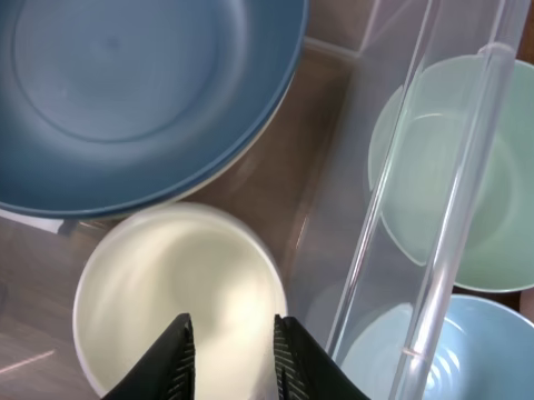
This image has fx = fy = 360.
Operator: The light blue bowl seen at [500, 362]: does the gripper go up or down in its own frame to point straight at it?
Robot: Down.
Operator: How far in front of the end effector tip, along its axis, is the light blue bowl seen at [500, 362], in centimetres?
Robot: 7.2 centimetres.
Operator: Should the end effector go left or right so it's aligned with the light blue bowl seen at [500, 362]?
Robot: Right.
